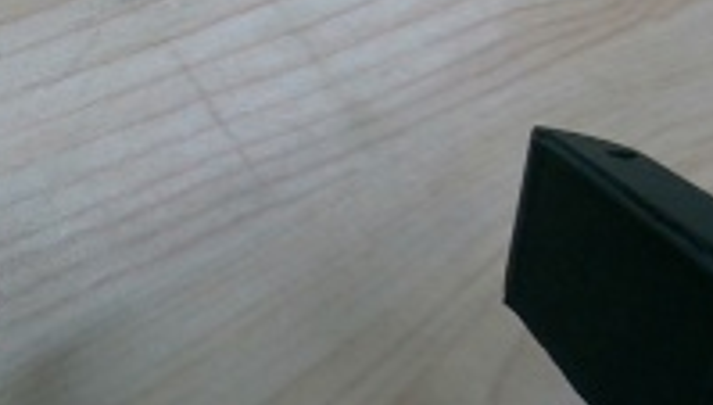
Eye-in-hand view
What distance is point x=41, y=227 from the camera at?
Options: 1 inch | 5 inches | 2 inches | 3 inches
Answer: 5 inches
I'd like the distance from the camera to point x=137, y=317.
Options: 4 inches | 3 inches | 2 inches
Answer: 4 inches
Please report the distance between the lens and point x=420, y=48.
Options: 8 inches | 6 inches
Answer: 6 inches
